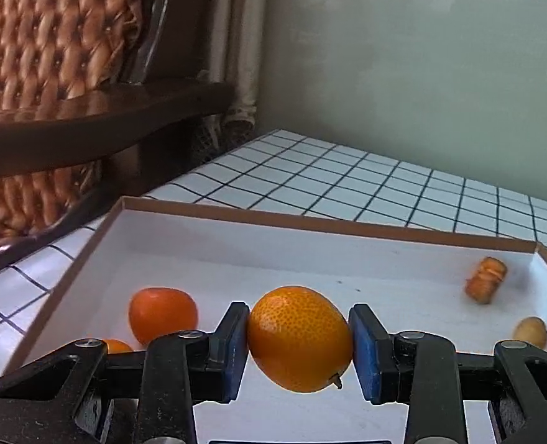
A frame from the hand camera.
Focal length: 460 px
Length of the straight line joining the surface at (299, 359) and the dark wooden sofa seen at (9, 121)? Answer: ~33.7cm
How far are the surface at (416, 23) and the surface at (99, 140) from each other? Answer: ~44.5cm
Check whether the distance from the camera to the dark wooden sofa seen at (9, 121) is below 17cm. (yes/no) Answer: No
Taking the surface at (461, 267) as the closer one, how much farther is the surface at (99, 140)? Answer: ~10.7cm
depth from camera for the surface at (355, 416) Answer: ~22.7cm
